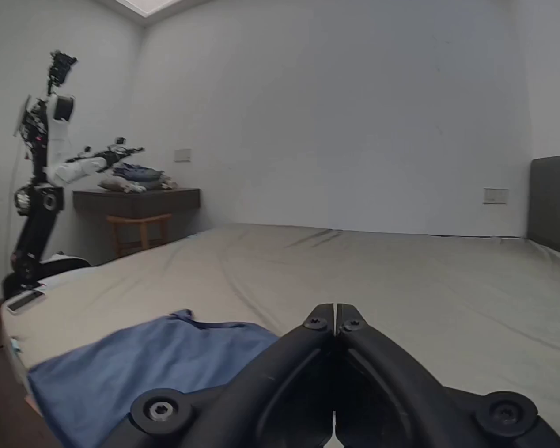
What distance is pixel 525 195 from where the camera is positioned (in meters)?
1.020

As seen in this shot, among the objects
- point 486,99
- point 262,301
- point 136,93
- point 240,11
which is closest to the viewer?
point 262,301

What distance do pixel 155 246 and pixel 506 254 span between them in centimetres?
207.9

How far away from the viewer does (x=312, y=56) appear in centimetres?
136.4

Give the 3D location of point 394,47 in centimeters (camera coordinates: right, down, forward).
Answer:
(66.1, -109.2, 117.2)

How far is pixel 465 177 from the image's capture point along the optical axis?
3.827 feet

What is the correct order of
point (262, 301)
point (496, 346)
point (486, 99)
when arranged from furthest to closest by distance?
1. point (486, 99)
2. point (262, 301)
3. point (496, 346)

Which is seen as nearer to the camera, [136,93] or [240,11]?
[240,11]

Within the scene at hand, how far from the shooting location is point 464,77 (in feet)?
3.440

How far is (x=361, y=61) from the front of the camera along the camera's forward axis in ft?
4.145

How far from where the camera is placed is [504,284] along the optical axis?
0.574m

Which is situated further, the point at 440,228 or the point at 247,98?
the point at 247,98

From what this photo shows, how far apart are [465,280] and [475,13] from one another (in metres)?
1.758

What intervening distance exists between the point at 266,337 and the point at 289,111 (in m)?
1.370

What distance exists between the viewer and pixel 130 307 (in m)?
0.603

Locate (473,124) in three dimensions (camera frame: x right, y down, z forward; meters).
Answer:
(1.118, -0.579, 1.089)

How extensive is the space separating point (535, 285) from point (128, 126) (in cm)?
295.1

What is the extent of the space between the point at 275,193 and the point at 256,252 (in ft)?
1.986

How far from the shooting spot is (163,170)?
1.924 m

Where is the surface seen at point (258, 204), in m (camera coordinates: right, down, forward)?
(-0.143, -0.124, 1.664)

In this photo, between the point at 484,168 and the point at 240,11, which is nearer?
the point at 484,168

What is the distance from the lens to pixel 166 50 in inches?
69.69

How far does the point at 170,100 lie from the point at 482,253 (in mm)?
2354
